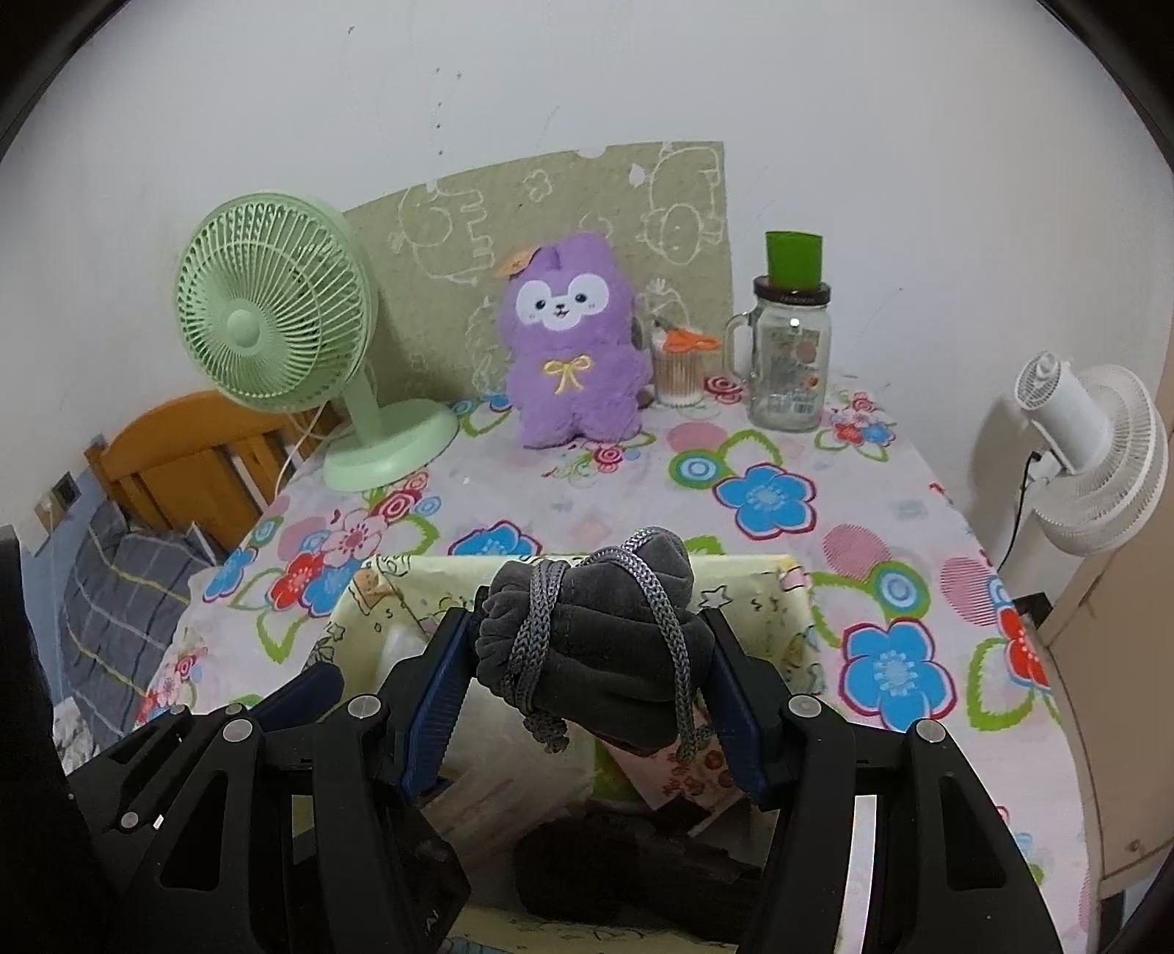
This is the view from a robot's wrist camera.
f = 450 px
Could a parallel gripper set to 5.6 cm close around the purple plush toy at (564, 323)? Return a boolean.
false
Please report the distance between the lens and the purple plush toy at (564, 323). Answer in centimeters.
approximately 39.3 cm
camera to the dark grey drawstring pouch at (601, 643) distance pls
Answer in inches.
approximately 3.8 in
